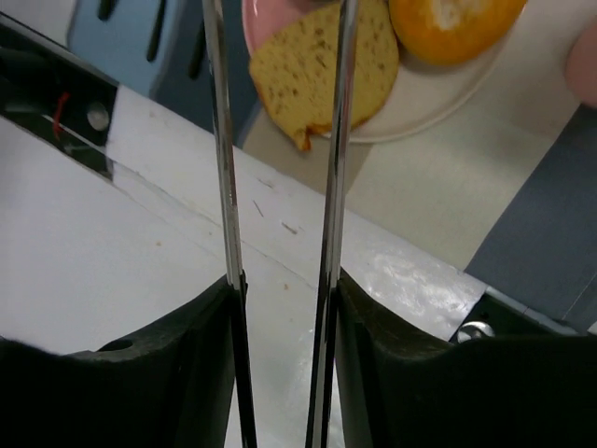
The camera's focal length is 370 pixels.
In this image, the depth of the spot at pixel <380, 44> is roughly 26 centimetres.
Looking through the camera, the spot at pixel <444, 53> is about 24 centimetres away.
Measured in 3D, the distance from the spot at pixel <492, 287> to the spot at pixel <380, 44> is 21 centimetres.
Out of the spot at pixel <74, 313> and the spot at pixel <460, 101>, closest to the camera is the spot at pixel <460, 101>.
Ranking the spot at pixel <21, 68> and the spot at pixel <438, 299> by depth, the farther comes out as the spot at pixel <21, 68>.
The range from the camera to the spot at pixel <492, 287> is 30 centimetres.
